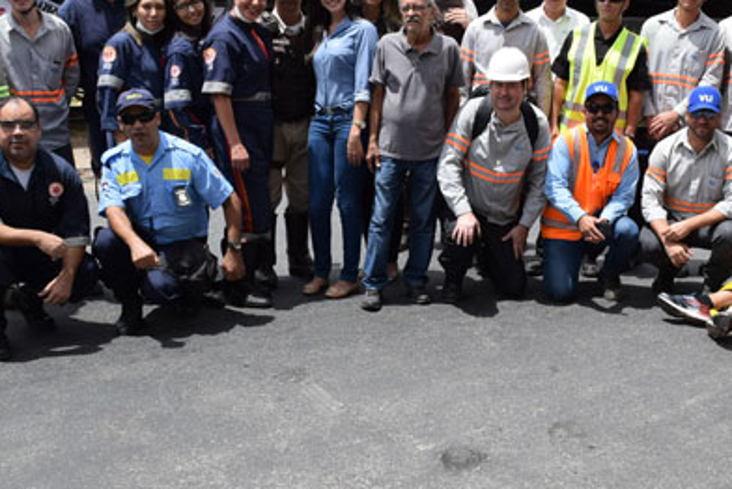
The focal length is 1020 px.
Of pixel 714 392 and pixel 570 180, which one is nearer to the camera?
pixel 714 392

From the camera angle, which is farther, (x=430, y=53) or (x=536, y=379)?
(x=430, y=53)

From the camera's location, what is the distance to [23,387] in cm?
471

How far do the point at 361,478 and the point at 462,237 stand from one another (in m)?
2.24

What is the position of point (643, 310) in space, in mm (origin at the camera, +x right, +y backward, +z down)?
(1583, -5734, 378)

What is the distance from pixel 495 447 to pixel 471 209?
2.17 metres

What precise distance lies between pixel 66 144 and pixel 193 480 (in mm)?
2999

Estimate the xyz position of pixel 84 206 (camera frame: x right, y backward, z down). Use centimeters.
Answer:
(-145, -539, -20)

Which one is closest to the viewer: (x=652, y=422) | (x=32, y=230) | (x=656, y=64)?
(x=652, y=422)

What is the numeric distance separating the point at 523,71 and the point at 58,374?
290 cm

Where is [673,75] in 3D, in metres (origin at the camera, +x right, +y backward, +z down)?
(1.89, -6.21, -1.04)

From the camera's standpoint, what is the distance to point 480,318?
5.62m

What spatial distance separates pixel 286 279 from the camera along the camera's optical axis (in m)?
6.49

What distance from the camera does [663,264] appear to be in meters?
5.81

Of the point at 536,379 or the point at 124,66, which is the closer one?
the point at 536,379

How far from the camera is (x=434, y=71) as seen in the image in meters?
5.79

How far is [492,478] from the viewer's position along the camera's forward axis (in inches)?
147

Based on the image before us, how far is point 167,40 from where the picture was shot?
6.07 meters

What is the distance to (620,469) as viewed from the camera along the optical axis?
3.77 metres

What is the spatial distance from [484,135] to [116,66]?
6.92 feet

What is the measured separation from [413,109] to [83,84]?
83.9 inches

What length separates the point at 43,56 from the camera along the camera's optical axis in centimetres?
594

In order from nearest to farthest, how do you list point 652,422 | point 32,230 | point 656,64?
point 652,422, point 32,230, point 656,64
